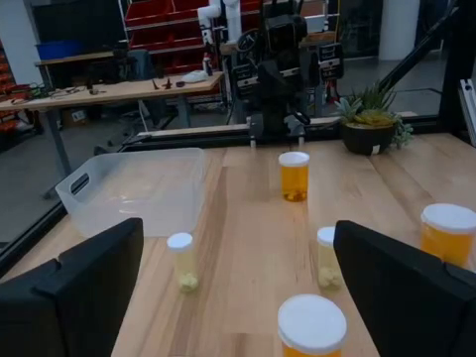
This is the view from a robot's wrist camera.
Query: Sideways move to line up with the round white cap at 453,218, please. Use cm.
Result: 21.2 to the right
Query: What depth does the camera see the round white cap at 453,218 at? Use cm.
Result: 29.9
